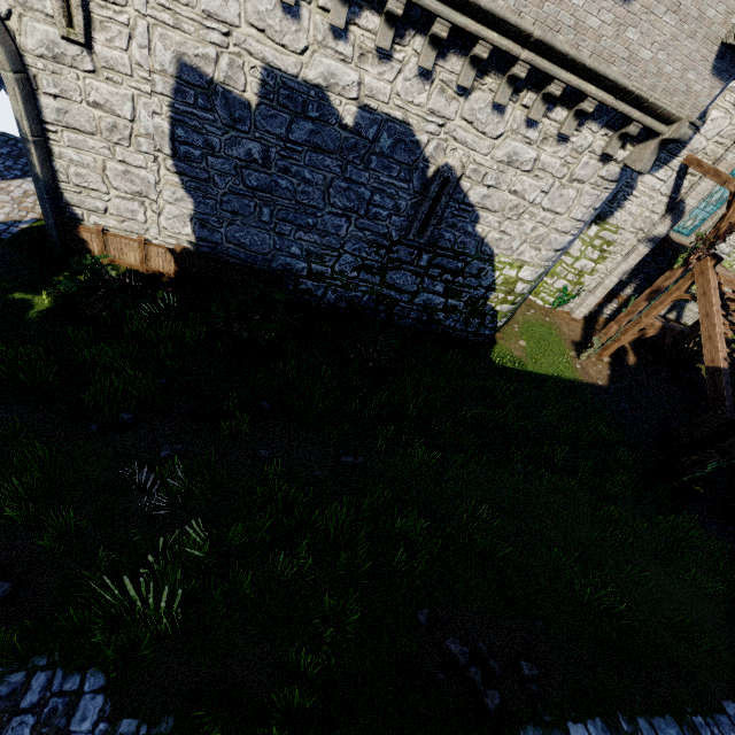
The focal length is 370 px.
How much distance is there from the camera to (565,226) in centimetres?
1141

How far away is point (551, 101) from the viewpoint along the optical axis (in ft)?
29.1

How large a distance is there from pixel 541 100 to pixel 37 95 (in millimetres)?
11276

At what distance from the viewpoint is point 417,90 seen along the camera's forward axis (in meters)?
8.45

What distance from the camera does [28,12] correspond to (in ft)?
22.9

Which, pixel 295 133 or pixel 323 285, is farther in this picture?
pixel 323 285

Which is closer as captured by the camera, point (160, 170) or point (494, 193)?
point (160, 170)

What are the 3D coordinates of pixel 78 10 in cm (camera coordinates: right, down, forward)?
(-545, -673, 693)

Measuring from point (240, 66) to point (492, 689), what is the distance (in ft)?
39.8

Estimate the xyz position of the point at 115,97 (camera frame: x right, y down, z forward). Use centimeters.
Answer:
(-552, -592, 805)

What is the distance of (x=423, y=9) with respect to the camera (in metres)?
7.46

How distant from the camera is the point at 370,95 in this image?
8461 millimetres

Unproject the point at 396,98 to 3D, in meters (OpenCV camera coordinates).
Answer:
(0.68, -6.26, 8.54)

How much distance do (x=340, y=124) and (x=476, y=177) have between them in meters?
3.87

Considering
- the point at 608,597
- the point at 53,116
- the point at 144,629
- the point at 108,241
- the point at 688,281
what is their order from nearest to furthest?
the point at 144,629 < the point at 608,597 < the point at 53,116 < the point at 108,241 < the point at 688,281

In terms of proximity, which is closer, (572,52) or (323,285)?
(572,52)

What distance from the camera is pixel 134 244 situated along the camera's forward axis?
10.4 m

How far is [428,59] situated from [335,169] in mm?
3091

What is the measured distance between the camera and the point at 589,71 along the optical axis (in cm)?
806

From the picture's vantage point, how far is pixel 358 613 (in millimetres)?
5305

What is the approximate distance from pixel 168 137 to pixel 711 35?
12164mm

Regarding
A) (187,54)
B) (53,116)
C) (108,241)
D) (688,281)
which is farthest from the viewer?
(688,281)

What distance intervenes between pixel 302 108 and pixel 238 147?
1836 millimetres
